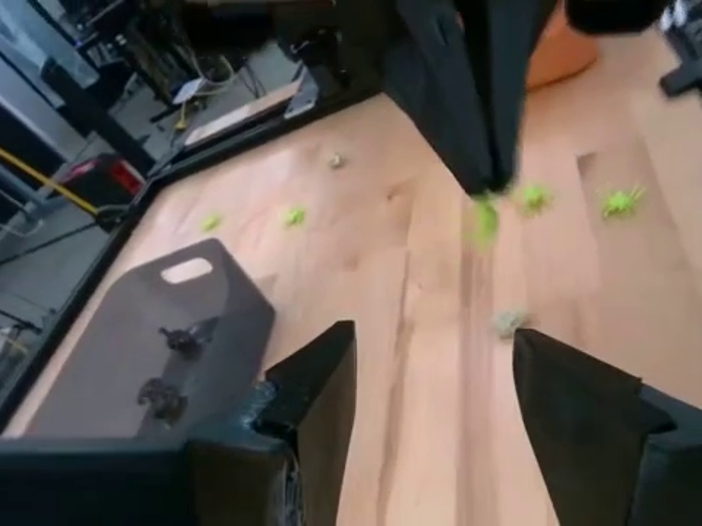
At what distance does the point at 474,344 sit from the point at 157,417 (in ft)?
0.896

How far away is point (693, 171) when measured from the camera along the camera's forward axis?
0.291 metres

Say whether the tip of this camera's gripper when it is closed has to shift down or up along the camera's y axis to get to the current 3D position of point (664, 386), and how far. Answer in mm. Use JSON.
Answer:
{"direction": "down", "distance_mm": 42}

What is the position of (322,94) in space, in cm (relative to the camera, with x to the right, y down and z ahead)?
(-3.8, -23.0, 65.0)

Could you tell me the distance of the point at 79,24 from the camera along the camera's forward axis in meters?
3.963

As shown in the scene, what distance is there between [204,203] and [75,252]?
3.495m

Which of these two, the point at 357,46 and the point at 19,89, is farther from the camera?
the point at 19,89

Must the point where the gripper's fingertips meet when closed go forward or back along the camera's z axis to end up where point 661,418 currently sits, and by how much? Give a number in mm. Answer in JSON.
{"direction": "back", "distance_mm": 50}

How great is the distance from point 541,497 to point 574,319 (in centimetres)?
10.3

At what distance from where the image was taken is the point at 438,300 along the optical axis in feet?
1.112

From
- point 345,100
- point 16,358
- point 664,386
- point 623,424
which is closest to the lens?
point 623,424

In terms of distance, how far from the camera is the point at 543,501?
0.219 m

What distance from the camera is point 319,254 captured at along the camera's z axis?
0.455 metres

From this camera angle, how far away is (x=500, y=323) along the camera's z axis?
0.297 m

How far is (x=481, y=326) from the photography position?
11.98 inches

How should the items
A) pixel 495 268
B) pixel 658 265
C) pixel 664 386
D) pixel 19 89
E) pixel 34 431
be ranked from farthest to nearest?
1. pixel 19 89
2. pixel 34 431
3. pixel 495 268
4. pixel 658 265
5. pixel 664 386

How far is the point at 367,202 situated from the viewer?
1.544 ft

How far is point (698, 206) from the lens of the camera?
0.274 meters

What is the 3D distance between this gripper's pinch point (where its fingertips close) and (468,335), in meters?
0.206

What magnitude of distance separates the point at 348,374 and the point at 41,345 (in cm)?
65.5

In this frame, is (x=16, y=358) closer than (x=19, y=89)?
Yes

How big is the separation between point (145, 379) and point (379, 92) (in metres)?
0.435

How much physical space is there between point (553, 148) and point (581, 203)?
7.5cm

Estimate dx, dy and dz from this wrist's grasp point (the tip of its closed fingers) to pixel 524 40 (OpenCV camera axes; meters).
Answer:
(0.030, -0.083, 0.022)

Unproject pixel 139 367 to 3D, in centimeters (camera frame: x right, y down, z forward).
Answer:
(-18.9, 9.4, 43.9)

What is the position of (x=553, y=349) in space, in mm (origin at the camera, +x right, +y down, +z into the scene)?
(37, 16, 84)

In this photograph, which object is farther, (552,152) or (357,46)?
(552,152)
